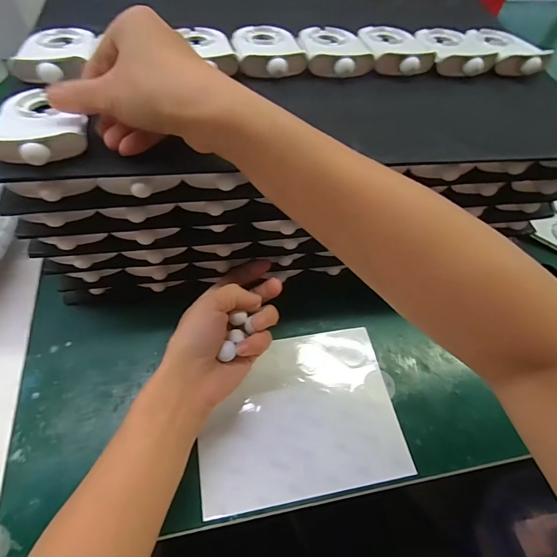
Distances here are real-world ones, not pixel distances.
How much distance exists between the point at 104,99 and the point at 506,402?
0.29 metres

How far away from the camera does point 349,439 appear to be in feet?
1.06

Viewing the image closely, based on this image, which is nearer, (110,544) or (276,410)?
(110,544)

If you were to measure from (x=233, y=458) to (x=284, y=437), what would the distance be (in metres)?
0.04

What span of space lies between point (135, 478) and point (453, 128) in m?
0.35

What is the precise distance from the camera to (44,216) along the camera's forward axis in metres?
0.28

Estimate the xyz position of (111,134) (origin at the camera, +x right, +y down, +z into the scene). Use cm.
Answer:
(-11.2, -9.6, 25.1)

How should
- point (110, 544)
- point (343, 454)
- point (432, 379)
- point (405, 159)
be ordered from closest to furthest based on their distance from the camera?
point (110, 544)
point (405, 159)
point (343, 454)
point (432, 379)

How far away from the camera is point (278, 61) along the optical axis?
31.2 cm

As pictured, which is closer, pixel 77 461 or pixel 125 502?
pixel 125 502

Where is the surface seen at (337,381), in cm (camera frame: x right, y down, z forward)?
(5.5, 9.6, 35.0)

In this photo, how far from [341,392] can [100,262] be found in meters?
0.25

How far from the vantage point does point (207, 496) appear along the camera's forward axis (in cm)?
29.2

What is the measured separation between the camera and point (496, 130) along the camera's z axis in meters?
0.34

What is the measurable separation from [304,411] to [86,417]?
18.7 centimetres

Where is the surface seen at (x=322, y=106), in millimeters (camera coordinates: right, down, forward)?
(36, -142, 310)

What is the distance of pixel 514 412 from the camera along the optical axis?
202 mm

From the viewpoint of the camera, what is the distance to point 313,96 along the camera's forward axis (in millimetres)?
320

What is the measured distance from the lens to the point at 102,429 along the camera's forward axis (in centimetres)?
31.2

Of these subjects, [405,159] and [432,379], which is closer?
[405,159]

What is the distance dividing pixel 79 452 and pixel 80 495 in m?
0.06

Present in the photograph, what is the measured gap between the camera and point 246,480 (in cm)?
30.0

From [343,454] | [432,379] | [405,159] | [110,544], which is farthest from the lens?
[432,379]
